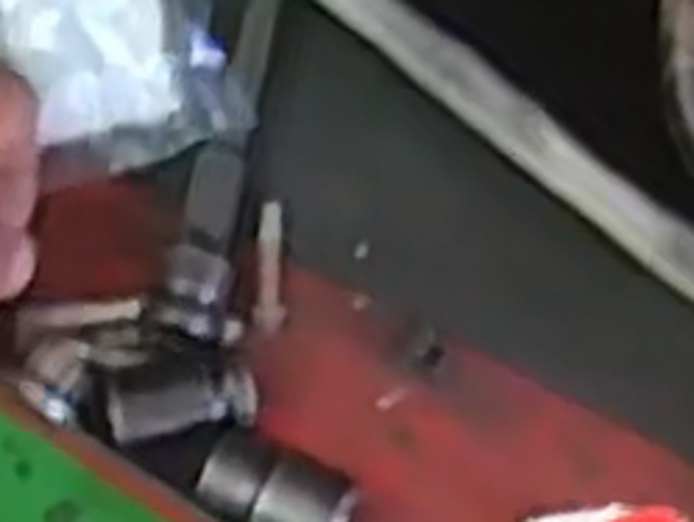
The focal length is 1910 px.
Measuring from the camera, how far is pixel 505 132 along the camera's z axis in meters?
0.524

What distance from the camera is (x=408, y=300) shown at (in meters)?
0.559

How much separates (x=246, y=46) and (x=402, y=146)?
0.182ft

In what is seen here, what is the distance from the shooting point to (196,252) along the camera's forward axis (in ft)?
1.741

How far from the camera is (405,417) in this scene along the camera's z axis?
1.780 feet

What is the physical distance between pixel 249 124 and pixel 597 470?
0.137m

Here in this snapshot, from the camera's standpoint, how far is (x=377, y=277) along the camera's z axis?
56.1 centimetres

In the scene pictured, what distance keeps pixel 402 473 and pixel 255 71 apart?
0.411 ft

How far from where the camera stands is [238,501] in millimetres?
503

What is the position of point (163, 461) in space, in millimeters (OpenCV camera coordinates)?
(-49, 54, 510)

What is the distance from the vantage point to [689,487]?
53.8cm

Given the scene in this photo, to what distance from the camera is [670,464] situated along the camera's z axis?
54.0cm

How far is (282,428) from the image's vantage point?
0.538 metres

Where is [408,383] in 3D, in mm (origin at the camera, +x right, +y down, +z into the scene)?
(17, 35, 547)

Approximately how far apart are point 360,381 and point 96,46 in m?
0.126

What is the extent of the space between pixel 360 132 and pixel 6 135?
0.122 m

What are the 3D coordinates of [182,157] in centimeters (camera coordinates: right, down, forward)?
(-4.8, -3.0, 55.9)
